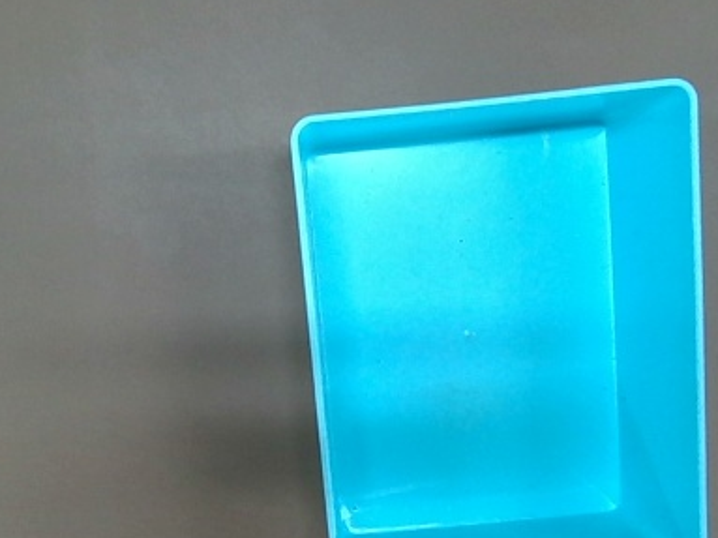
please estimate depth for pixel (280, 413)
Approximately 54.4 cm.
From the viewpoint of this shot, is pixel (392, 182) under 70 cm away?
Yes.
What's the camera's distance to pixel (214, 107)?
Approximately 52.2 cm.
What's the distance to pixel (115, 278) from the camera position?
Approximately 52.4 cm.
Compute the depth of pixel (492, 199) in camera coordinates.
Approximately 54.7 cm.
distance from camera to pixel (495, 465)?
Approximately 56.3 cm.
Estimate the camera's range to pixel (66, 38).
Approximately 50.8 cm.
